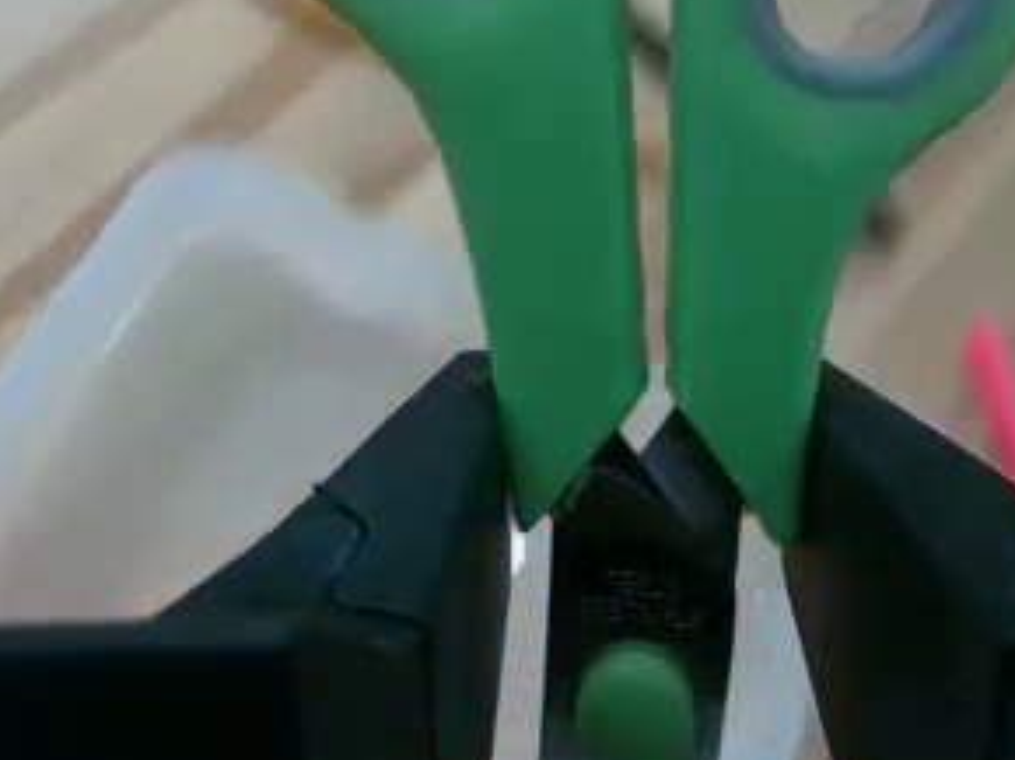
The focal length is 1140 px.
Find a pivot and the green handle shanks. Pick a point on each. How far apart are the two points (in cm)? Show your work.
Pivot: at (631, 702), depth: about 9.6 cm
Green handle shanks: at (558, 281), depth: about 9.4 cm
Offset in the image plane: about 3.6 cm
Depth offset = 9.6 - 9.4 = 0.2 cm
Distance = sqrt(offset in the image plane^2 + depth offset^2) = sqrt(3.6^2 + 0.2^2) = 3.6 cm
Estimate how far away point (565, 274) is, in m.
0.09
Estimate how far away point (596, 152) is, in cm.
9.2
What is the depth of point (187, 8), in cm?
34.7
